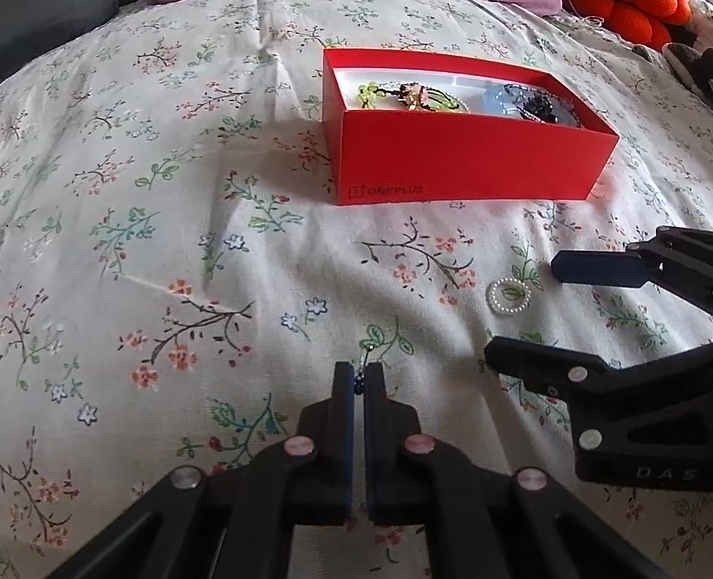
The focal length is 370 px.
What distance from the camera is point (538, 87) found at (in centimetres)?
22.9

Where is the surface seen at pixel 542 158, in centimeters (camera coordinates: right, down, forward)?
(10.7, -7.5, 18.1)

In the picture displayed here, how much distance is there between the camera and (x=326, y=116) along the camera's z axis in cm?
20.8

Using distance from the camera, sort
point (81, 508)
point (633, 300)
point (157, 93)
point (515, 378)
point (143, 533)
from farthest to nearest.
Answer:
point (157, 93) → point (633, 300) → point (515, 378) → point (81, 508) → point (143, 533)

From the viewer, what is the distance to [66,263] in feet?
0.506

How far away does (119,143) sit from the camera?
0.704 feet

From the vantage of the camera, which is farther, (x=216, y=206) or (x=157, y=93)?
(x=157, y=93)

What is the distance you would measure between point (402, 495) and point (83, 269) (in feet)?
0.597

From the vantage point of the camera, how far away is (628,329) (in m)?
0.157

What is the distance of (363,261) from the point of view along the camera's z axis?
0.545ft

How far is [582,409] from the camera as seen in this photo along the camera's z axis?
9.6 cm

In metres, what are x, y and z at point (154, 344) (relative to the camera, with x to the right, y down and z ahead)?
(-0.083, 0.023, 0.132)

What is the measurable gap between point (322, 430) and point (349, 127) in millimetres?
127

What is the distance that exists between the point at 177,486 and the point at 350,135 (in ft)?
0.495

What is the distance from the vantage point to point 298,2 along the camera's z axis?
0.327 metres

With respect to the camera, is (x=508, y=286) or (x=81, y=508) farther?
(x=508, y=286)

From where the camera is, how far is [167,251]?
160mm

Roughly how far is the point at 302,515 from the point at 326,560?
1.97 inches

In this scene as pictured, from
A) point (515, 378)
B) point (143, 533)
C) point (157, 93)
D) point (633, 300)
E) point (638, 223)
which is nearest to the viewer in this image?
point (143, 533)

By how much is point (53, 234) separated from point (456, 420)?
0.244 meters

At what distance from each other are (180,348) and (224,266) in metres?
0.043

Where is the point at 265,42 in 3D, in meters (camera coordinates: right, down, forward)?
(-0.092, -0.248, 0.298)

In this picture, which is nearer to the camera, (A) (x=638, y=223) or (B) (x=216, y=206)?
(B) (x=216, y=206)
